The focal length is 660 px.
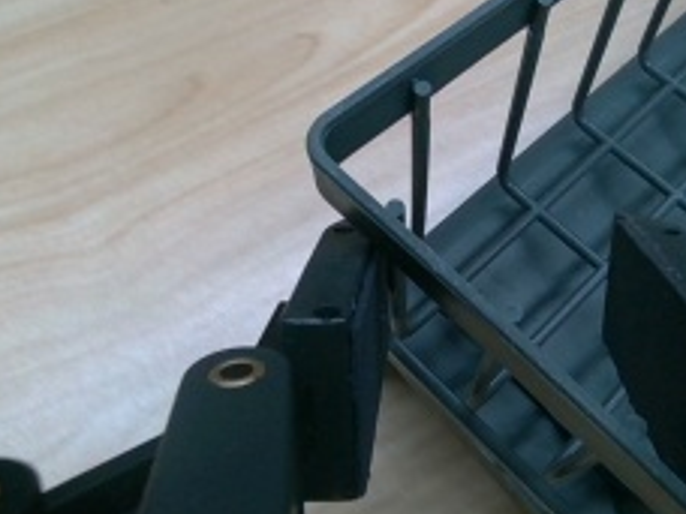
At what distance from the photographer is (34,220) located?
0.208m

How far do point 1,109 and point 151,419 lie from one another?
0.118 meters

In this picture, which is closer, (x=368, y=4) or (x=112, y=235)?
(x=112, y=235)

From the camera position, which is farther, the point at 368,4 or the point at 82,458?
the point at 368,4

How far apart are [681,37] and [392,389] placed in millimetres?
152

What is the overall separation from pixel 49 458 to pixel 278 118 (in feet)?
0.380

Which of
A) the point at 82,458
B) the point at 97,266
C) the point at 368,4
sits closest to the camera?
the point at 82,458

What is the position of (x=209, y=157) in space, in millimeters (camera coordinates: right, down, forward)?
(-41, -31, 213)

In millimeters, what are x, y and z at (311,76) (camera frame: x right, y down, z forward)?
(-10, -61, 223)

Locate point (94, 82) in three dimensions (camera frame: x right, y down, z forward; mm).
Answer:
(-82, -58, 228)

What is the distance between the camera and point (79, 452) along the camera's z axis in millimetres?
179

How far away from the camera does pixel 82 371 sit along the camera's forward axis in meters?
0.187

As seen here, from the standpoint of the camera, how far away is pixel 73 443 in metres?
0.180

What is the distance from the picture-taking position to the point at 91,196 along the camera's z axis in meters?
0.210

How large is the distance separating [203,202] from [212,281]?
2.6 centimetres

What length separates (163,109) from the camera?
0.727 ft

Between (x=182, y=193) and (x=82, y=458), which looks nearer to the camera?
(x=82, y=458)

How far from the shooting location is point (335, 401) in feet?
0.243

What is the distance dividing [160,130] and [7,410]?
0.092 meters

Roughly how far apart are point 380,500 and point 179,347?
0.224 ft

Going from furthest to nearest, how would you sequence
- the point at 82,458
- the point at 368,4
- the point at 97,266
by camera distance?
the point at 368,4, the point at 97,266, the point at 82,458

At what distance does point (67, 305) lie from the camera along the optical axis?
196 mm

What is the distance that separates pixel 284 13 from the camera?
236 mm
